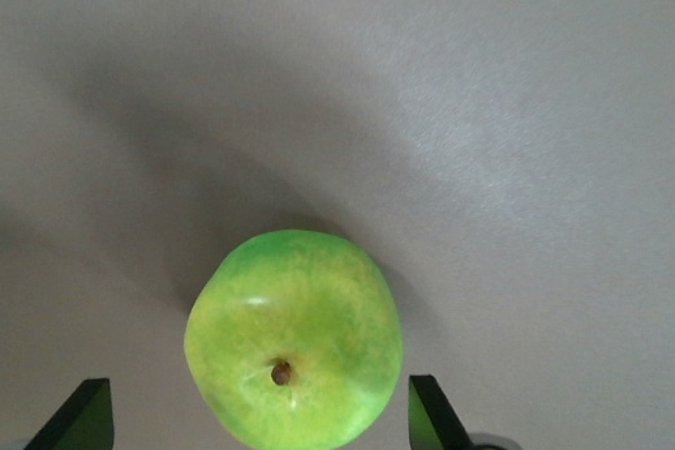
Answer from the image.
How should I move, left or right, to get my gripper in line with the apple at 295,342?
right
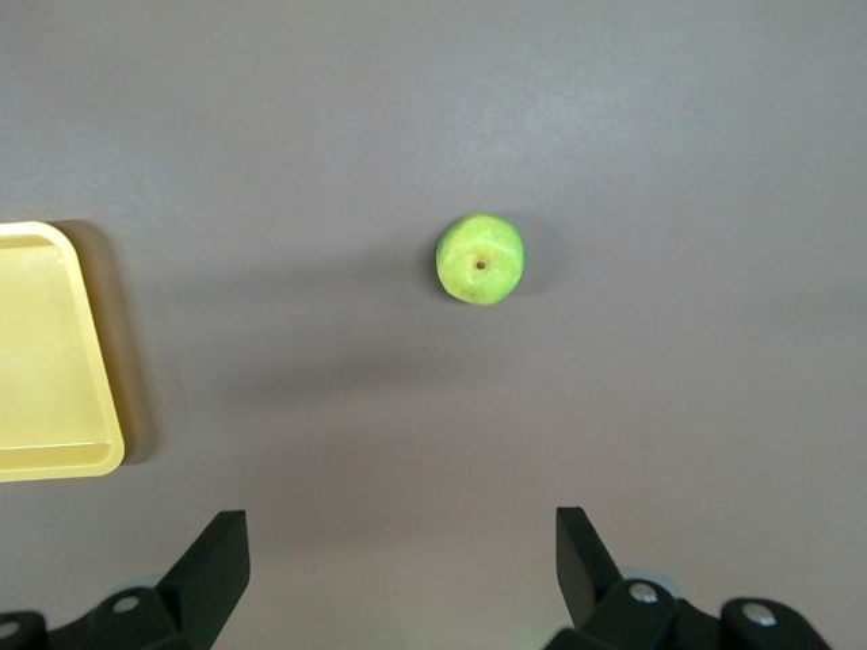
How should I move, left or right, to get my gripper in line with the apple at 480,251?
right
